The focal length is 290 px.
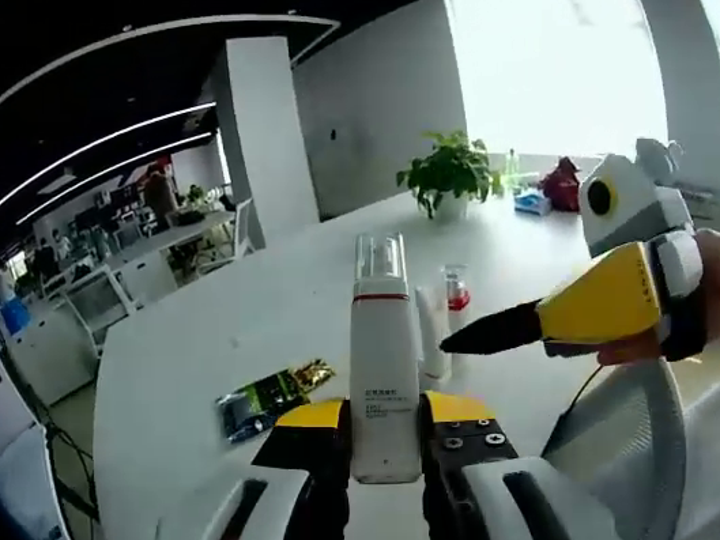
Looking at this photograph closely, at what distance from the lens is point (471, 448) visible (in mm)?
62

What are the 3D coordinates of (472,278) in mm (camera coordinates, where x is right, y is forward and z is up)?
(268, 650, -20)

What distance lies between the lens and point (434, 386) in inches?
15.13

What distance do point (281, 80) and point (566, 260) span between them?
312.5cm

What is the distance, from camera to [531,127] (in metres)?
1.825

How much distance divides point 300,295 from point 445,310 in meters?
0.486

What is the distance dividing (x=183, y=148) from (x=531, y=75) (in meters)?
5.783

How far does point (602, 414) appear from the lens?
0.204 meters

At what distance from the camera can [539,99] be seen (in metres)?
1.658

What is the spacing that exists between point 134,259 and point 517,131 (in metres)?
3.360

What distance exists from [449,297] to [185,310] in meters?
0.817

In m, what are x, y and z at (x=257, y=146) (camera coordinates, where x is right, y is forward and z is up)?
(-1.056, 2.610, 1.244)

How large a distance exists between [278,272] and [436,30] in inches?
102.56

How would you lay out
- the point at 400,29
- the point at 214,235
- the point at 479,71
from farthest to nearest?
the point at 214,235, the point at 400,29, the point at 479,71

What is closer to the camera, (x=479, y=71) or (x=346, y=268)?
(x=346, y=268)

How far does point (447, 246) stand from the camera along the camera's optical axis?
2.807 ft

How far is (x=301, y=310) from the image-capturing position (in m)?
0.679

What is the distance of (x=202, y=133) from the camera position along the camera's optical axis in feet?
15.733

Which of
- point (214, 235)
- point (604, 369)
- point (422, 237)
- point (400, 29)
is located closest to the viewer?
point (604, 369)

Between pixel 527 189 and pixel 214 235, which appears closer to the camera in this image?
pixel 527 189

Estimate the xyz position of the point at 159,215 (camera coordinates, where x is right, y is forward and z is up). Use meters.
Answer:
(-2.949, 3.426, 0.767)

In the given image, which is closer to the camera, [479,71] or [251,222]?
[479,71]

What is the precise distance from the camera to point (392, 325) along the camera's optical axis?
0.124 metres
